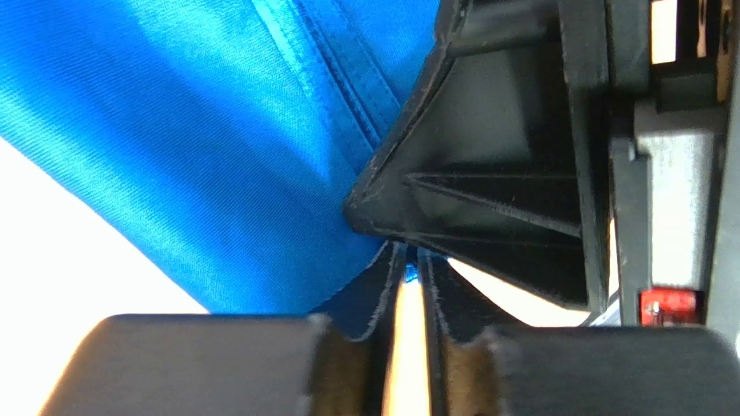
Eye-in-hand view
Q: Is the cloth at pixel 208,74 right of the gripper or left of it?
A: left
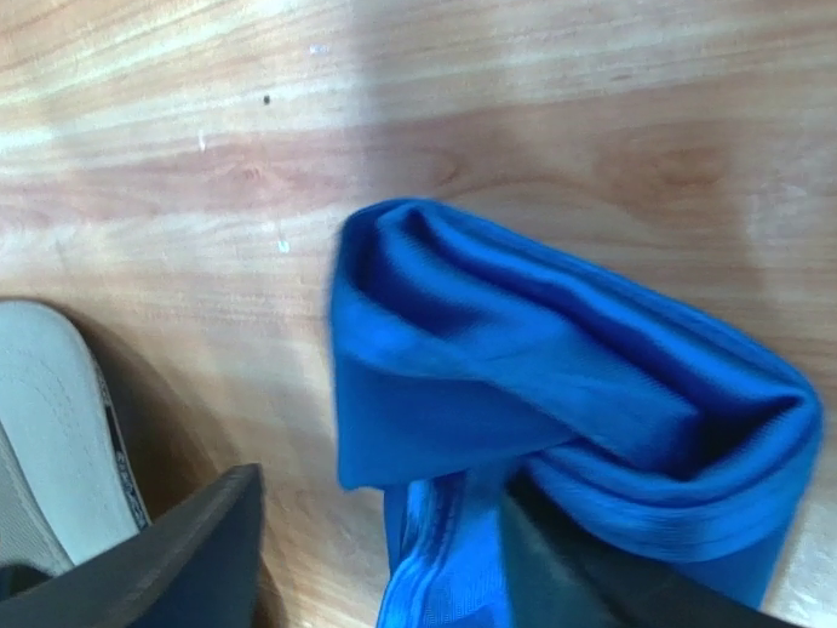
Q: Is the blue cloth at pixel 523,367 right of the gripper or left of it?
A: right
